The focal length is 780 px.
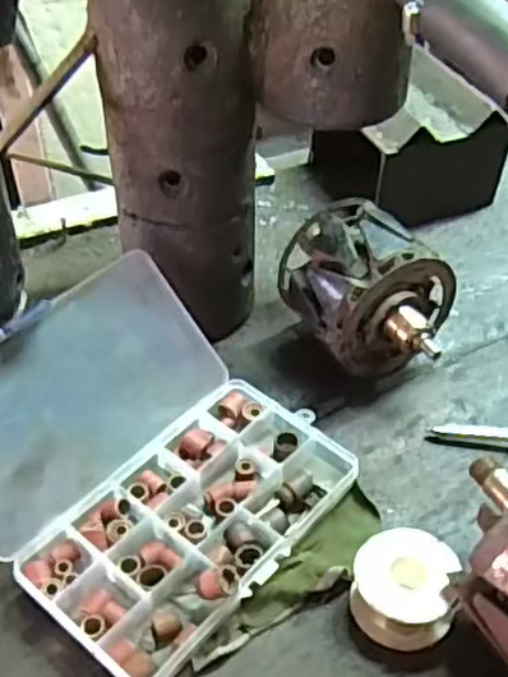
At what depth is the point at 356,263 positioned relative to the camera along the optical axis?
1.544 ft

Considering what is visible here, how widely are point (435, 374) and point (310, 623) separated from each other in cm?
20.2

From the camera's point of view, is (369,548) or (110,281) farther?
(110,281)

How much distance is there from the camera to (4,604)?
394 millimetres

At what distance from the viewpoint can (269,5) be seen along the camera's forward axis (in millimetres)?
421

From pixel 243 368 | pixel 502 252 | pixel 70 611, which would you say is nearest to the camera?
pixel 70 611

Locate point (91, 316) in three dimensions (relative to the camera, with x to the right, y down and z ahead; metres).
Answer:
(-0.093, -0.012, 0.446)

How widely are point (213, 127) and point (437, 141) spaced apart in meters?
0.22

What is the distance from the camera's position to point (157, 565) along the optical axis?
15.36 inches

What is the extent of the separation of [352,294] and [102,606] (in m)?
0.22

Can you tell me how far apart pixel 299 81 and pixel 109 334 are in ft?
0.57

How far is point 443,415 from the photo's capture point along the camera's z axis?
49.0cm

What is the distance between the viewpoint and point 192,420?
0.46 meters

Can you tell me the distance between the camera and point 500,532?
33.3cm

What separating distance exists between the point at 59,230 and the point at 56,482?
25.7 cm

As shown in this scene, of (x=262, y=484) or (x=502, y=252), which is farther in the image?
(x=502, y=252)

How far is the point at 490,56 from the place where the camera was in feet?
1.02

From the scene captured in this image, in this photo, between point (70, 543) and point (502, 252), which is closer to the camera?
point (70, 543)

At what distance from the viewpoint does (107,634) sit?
0.36 meters

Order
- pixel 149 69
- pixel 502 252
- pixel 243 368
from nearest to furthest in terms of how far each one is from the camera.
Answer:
pixel 149 69
pixel 243 368
pixel 502 252

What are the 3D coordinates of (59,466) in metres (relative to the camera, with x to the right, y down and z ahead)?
(-0.107, 0.070, 0.421)

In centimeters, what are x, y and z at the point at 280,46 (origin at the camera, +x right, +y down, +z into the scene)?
(1.4, -15.4, 42.6)

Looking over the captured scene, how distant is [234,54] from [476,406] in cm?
25.7
